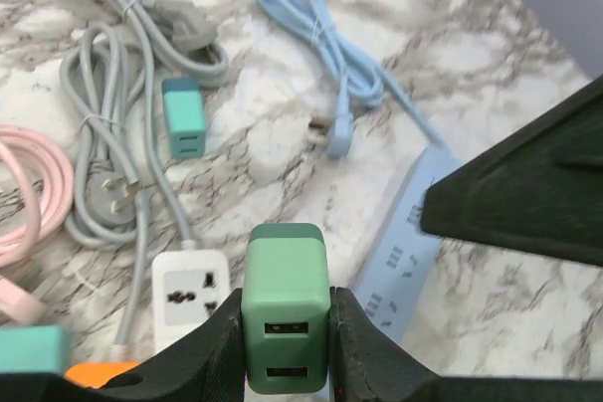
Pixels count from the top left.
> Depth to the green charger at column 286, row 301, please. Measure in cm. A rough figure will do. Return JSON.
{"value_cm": 12}
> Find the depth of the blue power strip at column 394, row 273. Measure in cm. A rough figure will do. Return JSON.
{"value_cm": 32}
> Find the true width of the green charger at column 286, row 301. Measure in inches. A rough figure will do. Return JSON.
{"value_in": 1}
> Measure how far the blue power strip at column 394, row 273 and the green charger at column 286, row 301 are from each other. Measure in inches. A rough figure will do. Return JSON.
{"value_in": 8}
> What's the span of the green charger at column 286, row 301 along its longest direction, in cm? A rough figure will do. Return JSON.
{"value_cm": 6}
